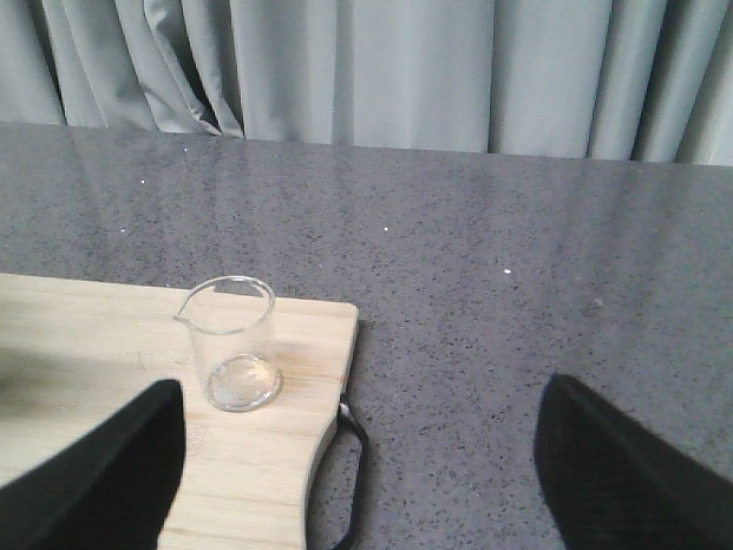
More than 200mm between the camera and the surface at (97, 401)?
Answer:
Yes.
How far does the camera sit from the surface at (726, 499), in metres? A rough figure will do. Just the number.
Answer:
0.07
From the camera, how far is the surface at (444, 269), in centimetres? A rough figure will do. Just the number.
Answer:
47
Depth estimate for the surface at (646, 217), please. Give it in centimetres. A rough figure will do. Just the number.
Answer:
55
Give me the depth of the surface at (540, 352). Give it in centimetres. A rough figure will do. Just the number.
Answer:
39
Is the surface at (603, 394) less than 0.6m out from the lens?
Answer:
Yes.
